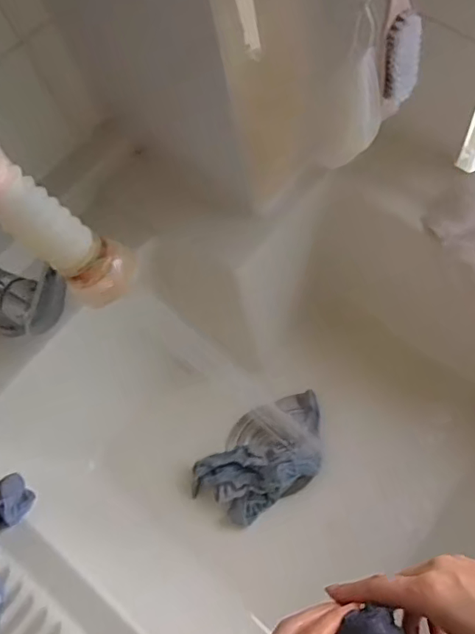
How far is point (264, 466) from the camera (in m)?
0.633
